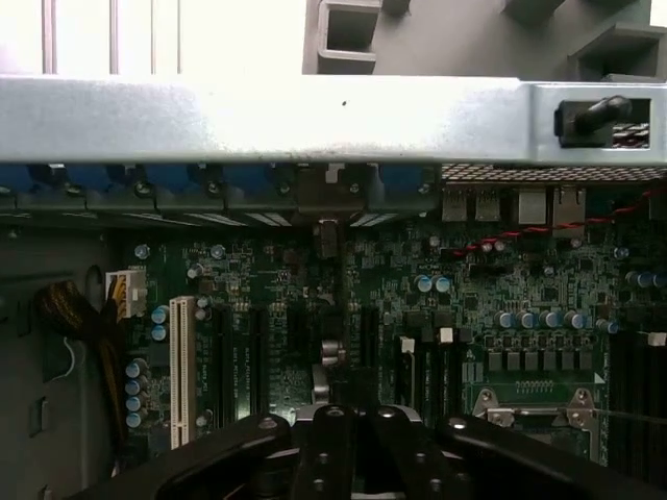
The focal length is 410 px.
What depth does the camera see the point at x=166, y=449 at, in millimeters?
About 224 mm.
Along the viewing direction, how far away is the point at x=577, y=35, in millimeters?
It's roughly 245 mm from the lens.
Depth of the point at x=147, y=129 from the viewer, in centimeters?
Roughly 7.8 cm.
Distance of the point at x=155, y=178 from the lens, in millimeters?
It's roughly 107 mm from the lens.
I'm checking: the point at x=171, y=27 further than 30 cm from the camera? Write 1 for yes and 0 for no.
0
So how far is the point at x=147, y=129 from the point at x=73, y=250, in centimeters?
Just about 14.4 cm.
